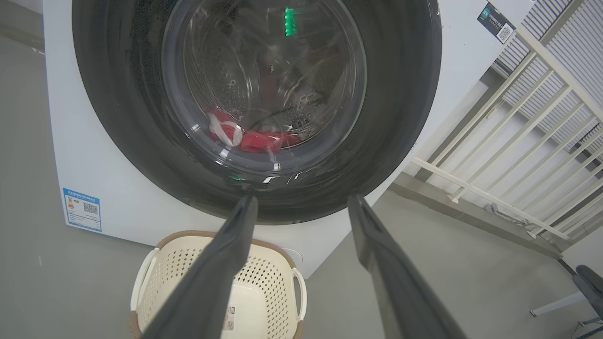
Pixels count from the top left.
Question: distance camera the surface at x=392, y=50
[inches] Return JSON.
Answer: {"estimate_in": 12.0}

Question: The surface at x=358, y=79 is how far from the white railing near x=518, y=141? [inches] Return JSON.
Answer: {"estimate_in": 69.9}

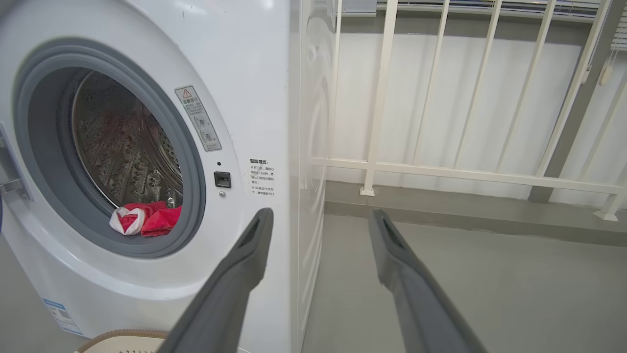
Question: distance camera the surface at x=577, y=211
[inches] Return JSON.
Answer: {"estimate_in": 46.6}

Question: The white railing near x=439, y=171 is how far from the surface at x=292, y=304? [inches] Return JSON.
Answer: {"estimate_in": 42.7}

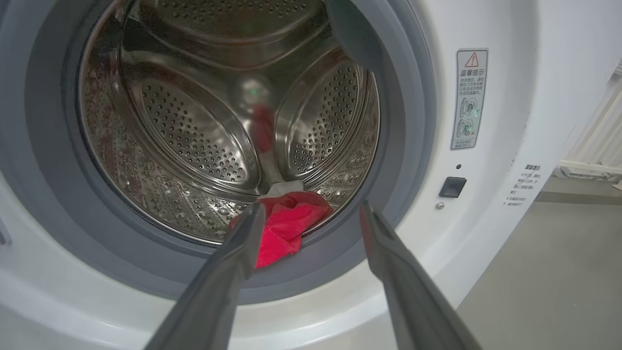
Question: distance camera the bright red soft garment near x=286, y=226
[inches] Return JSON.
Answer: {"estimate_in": 12.3}

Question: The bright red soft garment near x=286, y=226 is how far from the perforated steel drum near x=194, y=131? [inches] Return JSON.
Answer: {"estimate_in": 14.3}

